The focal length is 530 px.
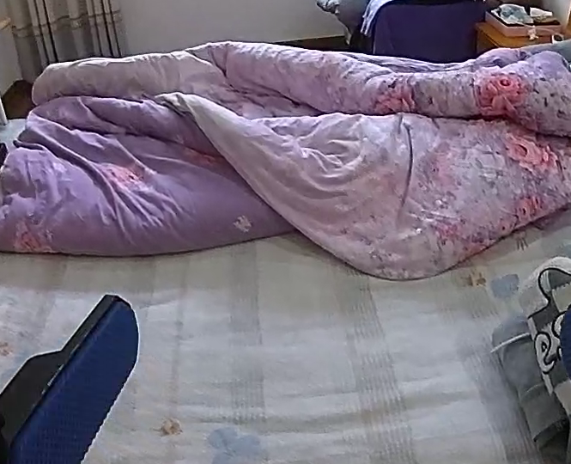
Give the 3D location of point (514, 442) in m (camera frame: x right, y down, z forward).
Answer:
(0.338, 0.336, 0.719)

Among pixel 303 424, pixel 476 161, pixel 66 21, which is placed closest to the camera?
pixel 303 424

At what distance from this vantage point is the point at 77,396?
0.342 ft

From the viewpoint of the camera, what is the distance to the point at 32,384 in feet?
0.322

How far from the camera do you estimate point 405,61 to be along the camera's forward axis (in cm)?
144.9

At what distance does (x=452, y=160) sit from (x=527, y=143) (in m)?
0.175

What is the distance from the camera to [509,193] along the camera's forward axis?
3.333 ft

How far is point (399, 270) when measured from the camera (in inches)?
40.50

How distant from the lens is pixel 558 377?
25.22 inches

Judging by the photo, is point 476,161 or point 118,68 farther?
point 118,68

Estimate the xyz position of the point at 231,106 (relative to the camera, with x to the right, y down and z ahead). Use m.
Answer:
(-0.156, -0.348, 1.463)

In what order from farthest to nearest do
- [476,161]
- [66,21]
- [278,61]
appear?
[66,21] → [278,61] → [476,161]

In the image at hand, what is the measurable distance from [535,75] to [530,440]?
0.776m

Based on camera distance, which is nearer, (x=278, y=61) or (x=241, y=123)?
(x=241, y=123)

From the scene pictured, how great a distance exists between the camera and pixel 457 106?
1.154 meters

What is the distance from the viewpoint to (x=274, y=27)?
122.84 inches

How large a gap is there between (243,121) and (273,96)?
1.100 ft

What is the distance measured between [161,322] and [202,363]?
0.132m

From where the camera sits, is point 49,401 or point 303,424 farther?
point 303,424

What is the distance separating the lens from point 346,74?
1364 millimetres

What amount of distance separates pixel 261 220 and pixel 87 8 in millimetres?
2549

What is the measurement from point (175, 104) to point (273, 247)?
0.489 m

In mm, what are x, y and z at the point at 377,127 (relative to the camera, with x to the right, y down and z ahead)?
(210, -239, 1190)
